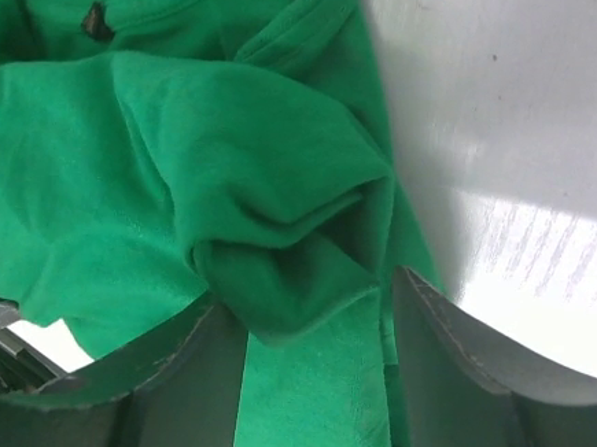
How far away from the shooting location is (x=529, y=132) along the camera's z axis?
6.34 inches

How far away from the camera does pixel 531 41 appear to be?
0.148 metres

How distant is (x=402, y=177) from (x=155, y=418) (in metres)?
0.138

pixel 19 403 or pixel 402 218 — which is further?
pixel 402 218

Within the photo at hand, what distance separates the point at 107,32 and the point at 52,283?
104 millimetres

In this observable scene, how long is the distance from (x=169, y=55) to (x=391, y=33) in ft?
0.282

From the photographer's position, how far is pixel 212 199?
13.5 cm

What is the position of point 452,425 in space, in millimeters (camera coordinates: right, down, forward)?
(24, 32, 82)

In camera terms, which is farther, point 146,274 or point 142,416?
point 146,274

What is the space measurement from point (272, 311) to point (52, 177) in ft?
0.358

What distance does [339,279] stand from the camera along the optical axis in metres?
0.145

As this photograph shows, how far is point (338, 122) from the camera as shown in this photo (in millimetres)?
150

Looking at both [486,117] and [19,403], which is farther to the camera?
[486,117]

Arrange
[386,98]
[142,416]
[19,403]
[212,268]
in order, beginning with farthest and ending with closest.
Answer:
[386,98] → [212,268] → [142,416] → [19,403]

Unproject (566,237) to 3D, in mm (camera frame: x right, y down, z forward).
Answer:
(89, 5, 172)

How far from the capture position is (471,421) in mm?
71

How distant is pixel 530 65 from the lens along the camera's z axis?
151mm

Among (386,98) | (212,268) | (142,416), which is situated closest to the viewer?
(142,416)

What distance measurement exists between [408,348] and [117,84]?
121 millimetres

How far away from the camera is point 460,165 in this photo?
178mm

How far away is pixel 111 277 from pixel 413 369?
0.129m

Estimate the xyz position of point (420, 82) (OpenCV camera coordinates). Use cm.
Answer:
(4.0, -4.6, 17.0)

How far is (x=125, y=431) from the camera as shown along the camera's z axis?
0.195ft
